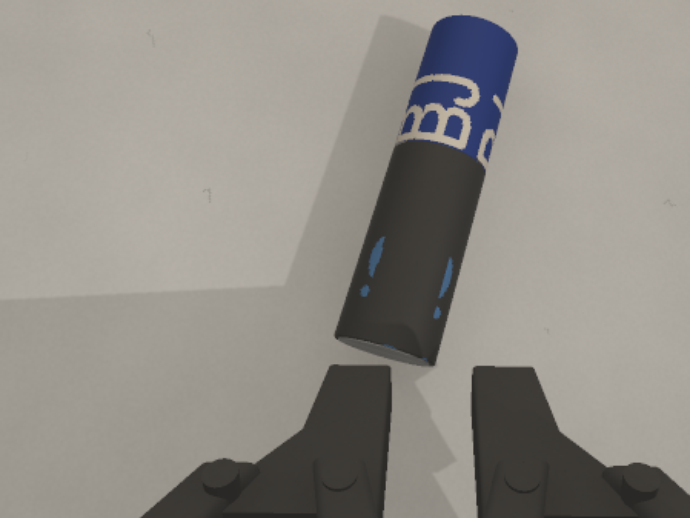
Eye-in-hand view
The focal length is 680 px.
In the wrist camera image, what side-to-side and up-down translation aligns the tool tip with the battery?
Options: 0.0 inches to the left and 1.0 inches down | 0.0 inches to the left and 1.0 inches up
Answer: 0.0 inches to the left and 1.0 inches up
fingertips to the spot at pixel (x=661, y=215), full move in tool frame pls
Options: 1.9 inches to the left, 0.3 inches up and 1.7 inches forward | 1.9 inches to the right, 0.3 inches up and 1.7 inches forward
Answer: 1.9 inches to the right, 0.3 inches up and 1.7 inches forward
What's the remaining forward stroke to the battery in inches?
Answer: 0.8 inches.
